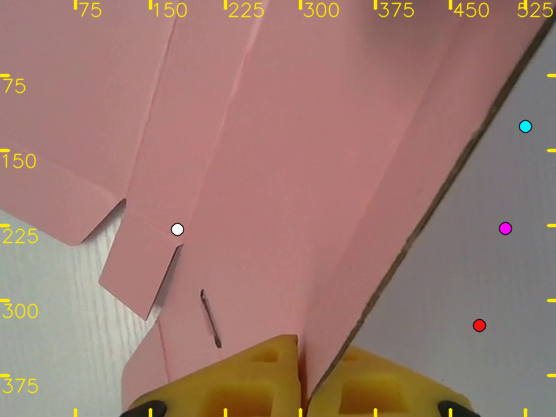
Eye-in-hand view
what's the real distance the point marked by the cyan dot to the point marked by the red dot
99 millimeters

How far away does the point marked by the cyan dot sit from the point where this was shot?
193 millimeters

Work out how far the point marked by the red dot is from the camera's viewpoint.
199 millimeters

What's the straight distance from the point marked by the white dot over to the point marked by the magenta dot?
157 millimeters

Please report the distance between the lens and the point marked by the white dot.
193 millimeters

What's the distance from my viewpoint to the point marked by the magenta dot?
196 millimeters

